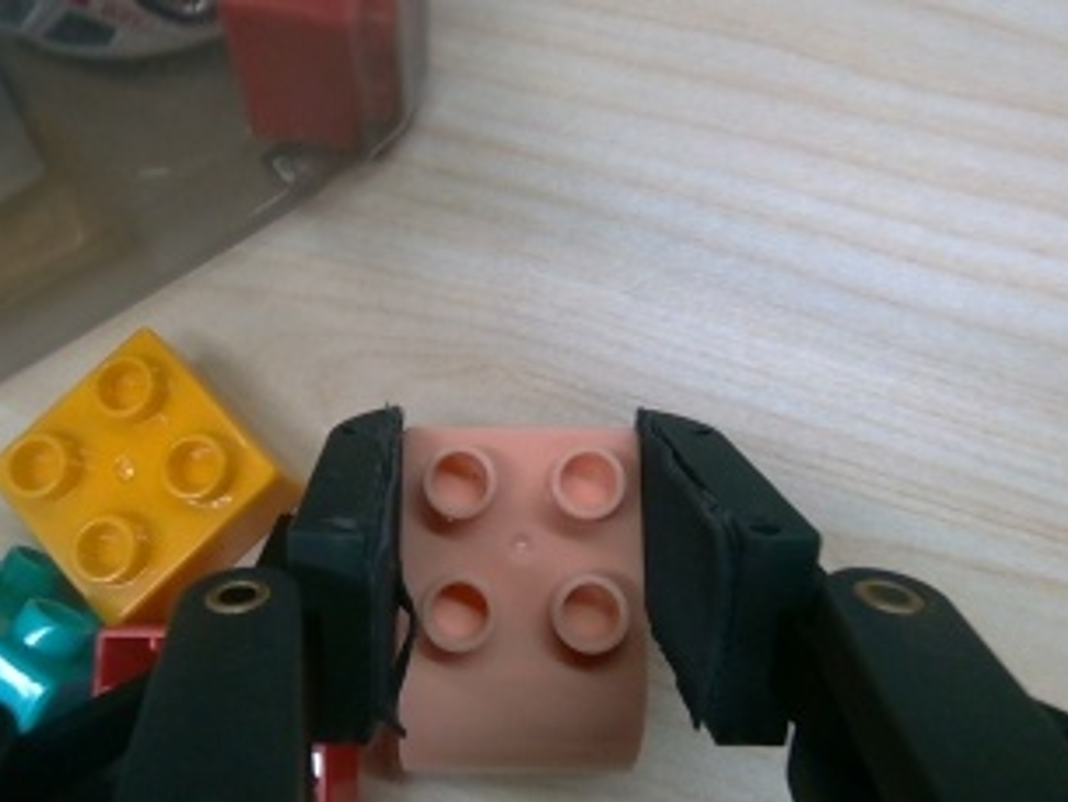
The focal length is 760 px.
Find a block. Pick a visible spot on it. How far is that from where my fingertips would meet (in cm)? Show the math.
Where the fingertips would meet: pixel (514, 464), depth ~ 11.2 cm
Block: pixel (138, 481), depth ~ 10.8 cm
Ahead = object depth - fingertip depth = 10.8 - 11.2 = -0.4 cm
Right of the fingertips ~ -5.4 cm
Down from the fingertips ~ 0.2 cm
Straight-line distance = sqrt(ahead**2 + right**2 + down**2) = sqrt((-0.4)**2 + (-5.4)**2 + 0.2**2) = 5.4 cm
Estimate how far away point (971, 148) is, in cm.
13.2
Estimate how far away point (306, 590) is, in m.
0.072
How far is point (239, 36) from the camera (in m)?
0.099
